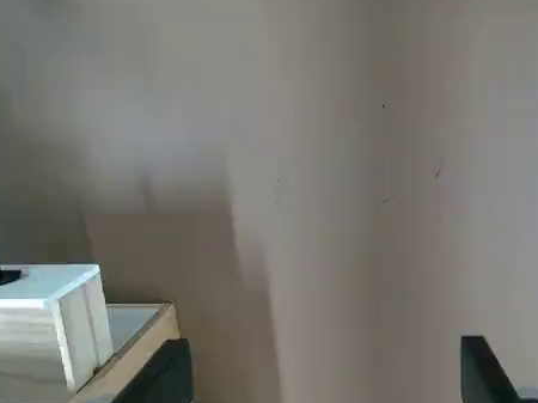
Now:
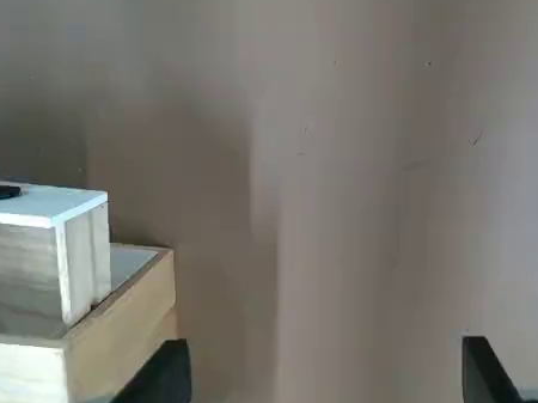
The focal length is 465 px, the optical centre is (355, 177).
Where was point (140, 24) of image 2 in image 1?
[117, 104]
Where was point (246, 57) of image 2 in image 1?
[215, 122]
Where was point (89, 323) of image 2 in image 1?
[92, 387]
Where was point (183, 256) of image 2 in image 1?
[183, 310]
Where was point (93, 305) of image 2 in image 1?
[96, 370]
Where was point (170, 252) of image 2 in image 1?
[170, 307]
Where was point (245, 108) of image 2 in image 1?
[220, 167]
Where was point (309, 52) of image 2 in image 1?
[270, 109]
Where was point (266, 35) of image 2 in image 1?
[229, 99]
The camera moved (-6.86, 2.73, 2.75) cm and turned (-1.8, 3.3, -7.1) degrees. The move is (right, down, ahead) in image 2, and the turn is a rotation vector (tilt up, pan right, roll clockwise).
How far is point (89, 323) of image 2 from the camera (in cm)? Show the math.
Same point in image 1: (92, 387)
Lens distortion: small
With the camera's turn undone = (92, 387) rotated by (1.8, -3.3, 7.1) degrees = (35, 341)
Disparity in x = 35 − 89 = -54 px
Pixels from centre = 35 − 355 = -320 px
Depth = (focal length × move right − pixels from centre × move ahead) ÷ disparity = (465 × (-6.86) − (-320) × 2.75) ÷ (-54) = (-3189.9 − (-880)) ÷ (-54) = -2309.9 ÷ (-54) = 42.8 cm
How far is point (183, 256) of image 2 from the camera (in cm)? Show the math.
Same point in image 1: (183, 310)
Lens distortion: small
With the camera's turn undone = (183, 310) rotated by (1.8, -3.3, 7.1) degrees = (139, 273)
Disparity in x = 139 − 183 = -44 px
Pixels from centre = 139 − 355 = -216 px
Depth = (focal length × move right − pixels from centre × move ahead) ÷ disparity = (465 × (-6.86) − (-216) × 2.75) ÷ (-44) = (-3189.9 − (-594)) ÷ (-44) = -2595.9 ÷ (-44) = 59.0 cm
